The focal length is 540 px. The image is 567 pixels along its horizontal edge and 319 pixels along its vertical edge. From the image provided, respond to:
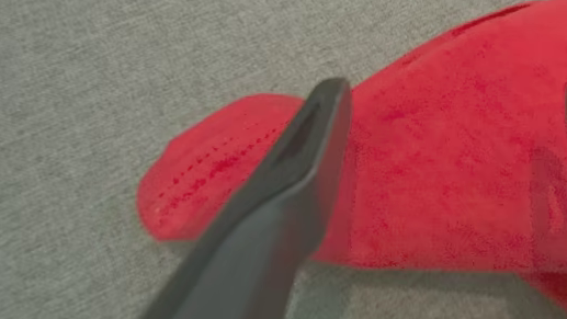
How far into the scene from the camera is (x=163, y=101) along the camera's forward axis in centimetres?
15.8

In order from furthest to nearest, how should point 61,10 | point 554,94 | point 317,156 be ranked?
point 61,10 → point 554,94 → point 317,156

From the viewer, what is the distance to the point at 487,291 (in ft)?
0.440

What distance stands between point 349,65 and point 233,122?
0.037 meters

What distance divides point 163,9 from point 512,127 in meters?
0.106

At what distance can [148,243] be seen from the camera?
0.483 ft

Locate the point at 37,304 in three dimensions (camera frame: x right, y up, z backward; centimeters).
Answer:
(-5.3, -3.1, -14.5)

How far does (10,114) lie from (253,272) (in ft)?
0.362

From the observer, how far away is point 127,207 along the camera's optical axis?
15.0 centimetres

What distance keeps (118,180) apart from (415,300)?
0.260 ft

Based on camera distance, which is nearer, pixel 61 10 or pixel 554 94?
pixel 554 94

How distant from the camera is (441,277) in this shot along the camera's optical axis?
136mm

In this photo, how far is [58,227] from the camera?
0.493ft

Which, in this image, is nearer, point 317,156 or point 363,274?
point 317,156

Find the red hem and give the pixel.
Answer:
(442,149)

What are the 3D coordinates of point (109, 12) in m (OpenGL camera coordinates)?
(-0.049, 0.043, -0.169)

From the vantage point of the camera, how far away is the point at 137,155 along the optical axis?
15.4cm

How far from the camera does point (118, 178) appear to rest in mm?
152
